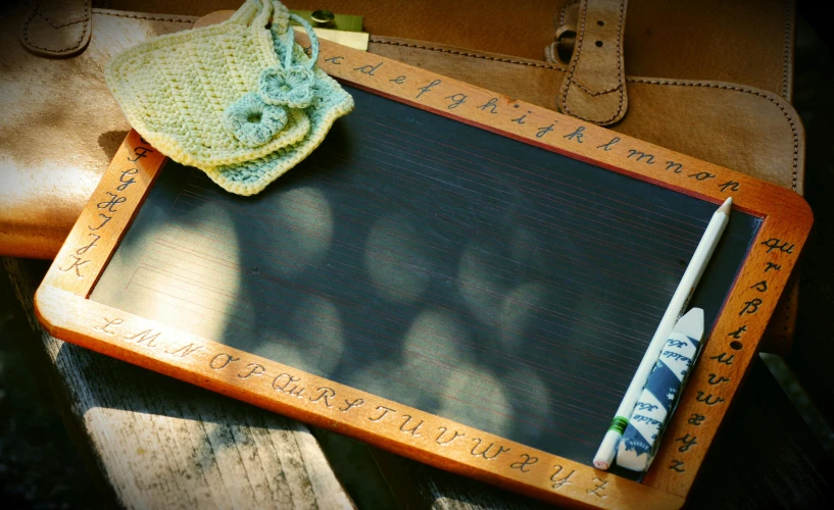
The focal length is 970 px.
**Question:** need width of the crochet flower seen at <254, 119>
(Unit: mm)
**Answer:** To fit around the crochet flower seen at <254, 119>, the fingers should spread 27mm.

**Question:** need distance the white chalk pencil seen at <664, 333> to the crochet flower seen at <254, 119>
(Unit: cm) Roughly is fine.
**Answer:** Straight-line distance, the white chalk pencil seen at <664, 333> to the crochet flower seen at <254, 119>: 19cm.

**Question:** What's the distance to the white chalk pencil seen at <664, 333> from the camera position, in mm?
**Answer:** The distance between the lens and the white chalk pencil seen at <664, 333> is 396mm.

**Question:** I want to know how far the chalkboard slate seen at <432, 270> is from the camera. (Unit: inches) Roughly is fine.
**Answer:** The range from the camera to the chalkboard slate seen at <432, 270> is 16in.

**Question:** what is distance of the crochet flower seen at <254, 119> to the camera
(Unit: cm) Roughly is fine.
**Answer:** From where the picture was taken, the crochet flower seen at <254, 119> is about 42cm away.

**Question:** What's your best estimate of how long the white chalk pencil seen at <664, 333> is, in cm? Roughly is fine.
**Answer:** Judging from the image, the white chalk pencil seen at <664, 333> is about 12cm long.

